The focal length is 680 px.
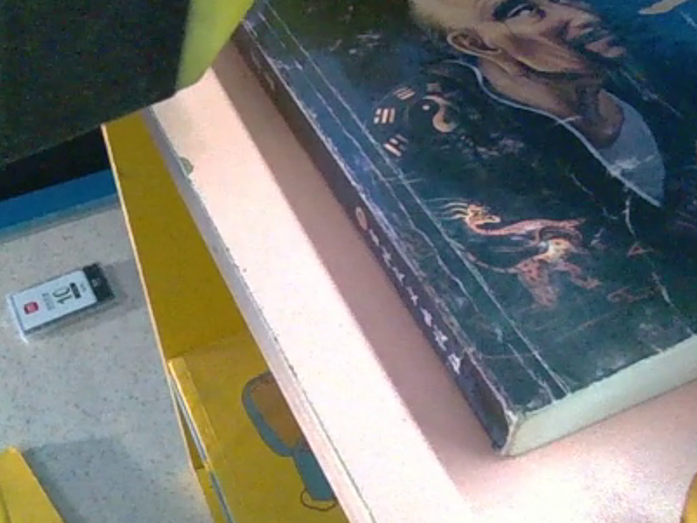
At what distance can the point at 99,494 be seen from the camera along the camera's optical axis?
1.653 ft

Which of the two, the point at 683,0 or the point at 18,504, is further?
the point at 18,504

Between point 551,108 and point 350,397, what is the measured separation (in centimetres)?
7.2

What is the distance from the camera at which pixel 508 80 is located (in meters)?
0.144

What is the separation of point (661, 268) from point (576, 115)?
39 mm

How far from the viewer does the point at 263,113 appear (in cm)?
15.7

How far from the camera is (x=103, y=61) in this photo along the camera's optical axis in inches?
4.12

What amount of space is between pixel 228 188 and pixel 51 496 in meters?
0.451

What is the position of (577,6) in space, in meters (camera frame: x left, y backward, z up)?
(-0.054, -0.160, 0.060)

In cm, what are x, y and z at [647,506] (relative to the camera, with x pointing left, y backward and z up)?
(-4.5, -10.2, -3.7)

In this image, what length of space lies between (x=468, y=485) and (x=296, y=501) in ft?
0.868

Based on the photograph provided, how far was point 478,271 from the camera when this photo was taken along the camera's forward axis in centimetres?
11.3

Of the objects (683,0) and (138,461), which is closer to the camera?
(683,0)

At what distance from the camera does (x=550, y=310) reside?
0.108 meters

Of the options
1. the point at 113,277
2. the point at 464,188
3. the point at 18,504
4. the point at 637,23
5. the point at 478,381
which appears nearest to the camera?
the point at 478,381

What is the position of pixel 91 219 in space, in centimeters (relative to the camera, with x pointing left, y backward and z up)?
(26.5, -69.2, 4.3)

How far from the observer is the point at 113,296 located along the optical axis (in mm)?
625

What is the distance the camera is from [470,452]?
0.353ft

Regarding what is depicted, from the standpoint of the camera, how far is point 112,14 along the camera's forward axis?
0.330 ft

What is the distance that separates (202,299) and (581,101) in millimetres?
276

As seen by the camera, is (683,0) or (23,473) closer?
(683,0)

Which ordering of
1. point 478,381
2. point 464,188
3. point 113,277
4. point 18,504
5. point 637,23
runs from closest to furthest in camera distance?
point 478,381 < point 464,188 < point 637,23 < point 18,504 < point 113,277

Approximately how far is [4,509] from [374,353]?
6.1 cm
